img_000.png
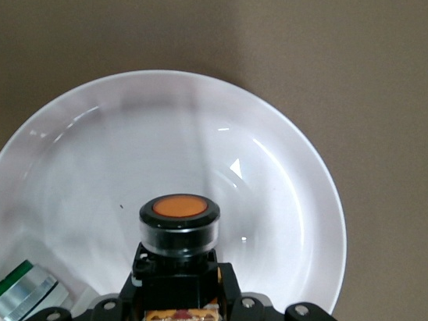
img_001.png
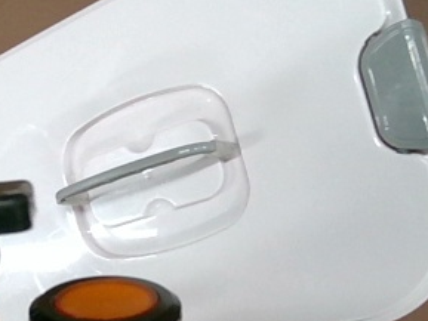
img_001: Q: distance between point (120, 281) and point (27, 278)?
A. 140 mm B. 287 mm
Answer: B.
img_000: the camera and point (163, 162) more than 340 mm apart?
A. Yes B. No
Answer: B.
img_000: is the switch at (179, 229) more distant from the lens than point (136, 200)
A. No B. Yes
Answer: A.
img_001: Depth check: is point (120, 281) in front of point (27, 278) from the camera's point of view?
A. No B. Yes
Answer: B.
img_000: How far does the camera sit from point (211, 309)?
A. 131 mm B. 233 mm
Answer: A.
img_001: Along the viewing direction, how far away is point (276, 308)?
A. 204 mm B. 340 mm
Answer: B.
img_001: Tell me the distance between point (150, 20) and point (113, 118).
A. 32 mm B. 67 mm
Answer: B.
